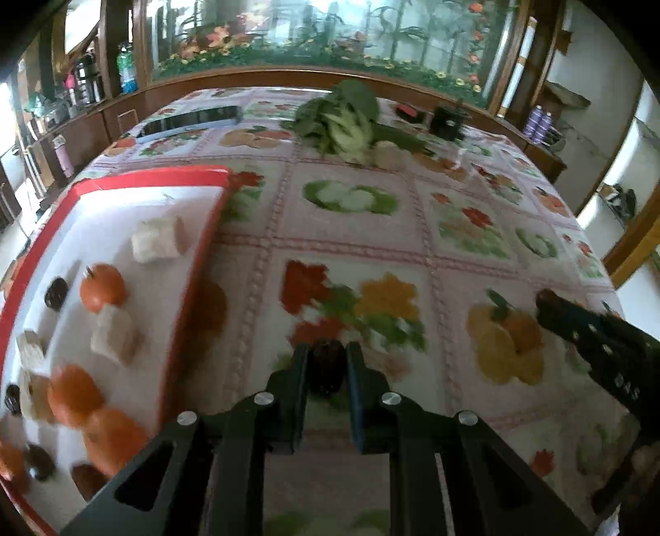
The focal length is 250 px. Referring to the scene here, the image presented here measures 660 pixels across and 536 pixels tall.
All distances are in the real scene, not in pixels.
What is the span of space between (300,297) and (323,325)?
0.073 feet

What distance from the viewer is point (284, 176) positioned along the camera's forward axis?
0.219 meters

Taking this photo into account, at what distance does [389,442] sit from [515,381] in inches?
5.35

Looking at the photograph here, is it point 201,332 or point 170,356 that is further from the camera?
point 201,332

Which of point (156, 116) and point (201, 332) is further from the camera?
point (156, 116)

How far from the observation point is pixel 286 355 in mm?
129

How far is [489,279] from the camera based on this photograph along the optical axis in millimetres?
180

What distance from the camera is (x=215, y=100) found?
14.02 inches

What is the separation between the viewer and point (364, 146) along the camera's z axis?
22.7 cm

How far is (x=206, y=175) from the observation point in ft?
0.566

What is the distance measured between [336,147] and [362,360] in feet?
0.768

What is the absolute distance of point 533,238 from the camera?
23.2 cm

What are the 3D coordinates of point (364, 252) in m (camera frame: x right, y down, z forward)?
(0.027, -0.022, 0.176)

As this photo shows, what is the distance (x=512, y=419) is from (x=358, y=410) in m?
0.132

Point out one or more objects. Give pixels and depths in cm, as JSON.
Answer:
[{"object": "dark tray", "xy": [193, 117], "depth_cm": 28.8}, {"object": "black pot", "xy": [447, 120], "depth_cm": 33.4}, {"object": "red-rimmed white tray", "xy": [193, 177], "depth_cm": 17.4}, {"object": "dark red date", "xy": [326, 369], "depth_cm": 10.5}]

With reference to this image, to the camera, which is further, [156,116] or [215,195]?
[156,116]

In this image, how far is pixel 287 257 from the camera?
0.544 feet

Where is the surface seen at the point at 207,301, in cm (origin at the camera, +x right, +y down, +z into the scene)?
(-7.1, 1.0, 14.0)
